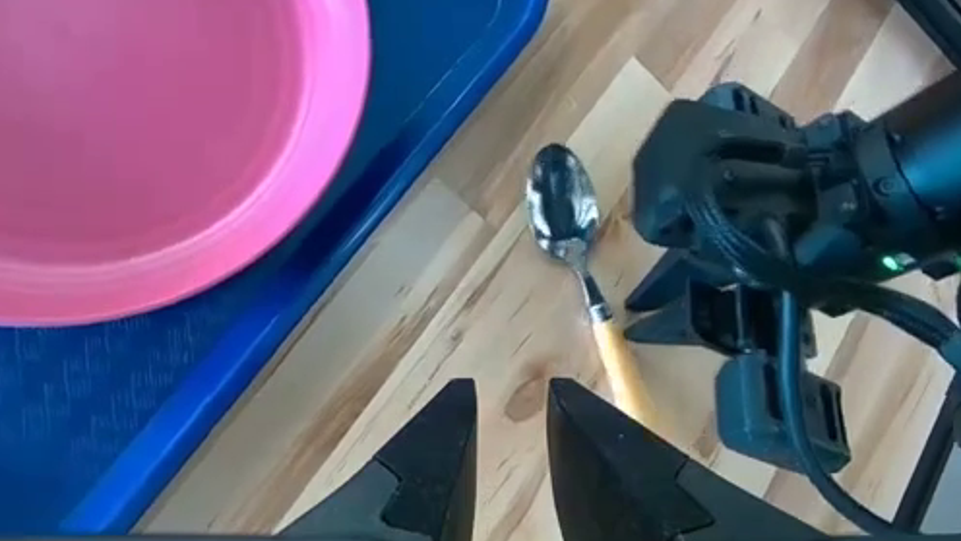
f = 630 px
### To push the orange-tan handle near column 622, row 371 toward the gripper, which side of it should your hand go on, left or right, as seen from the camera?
Right

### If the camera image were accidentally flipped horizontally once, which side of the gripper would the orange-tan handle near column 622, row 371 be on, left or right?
Left

